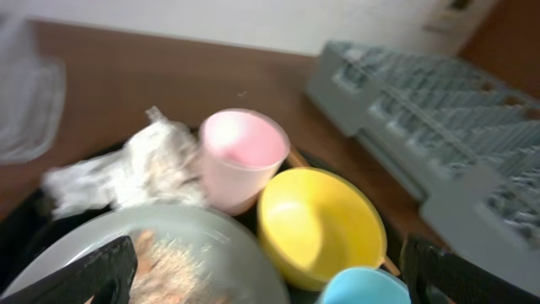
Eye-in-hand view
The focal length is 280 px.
what is distance of the point at <485, 85> to the camera
Give it in cm. No need to be exact. Answer: Approx. 71 centimetres.
what is distance of the point at <241, 269> to the camera
Give it in cm. No need to be exact. Answer: Approx. 23 centimetres.
what is distance of the point at <43, 44> to the camera
Give it in cm. No need to be exact. Answer: Approx. 41 centimetres.
what is distance of the point at <264, 223> to the camera
Give it in cm. No need to be exact. Answer: Approx. 23 centimetres.
what is distance of the point at <197, 75> to the camera
Give it in cm. No need to be exact. Answer: Approx. 48 centimetres.
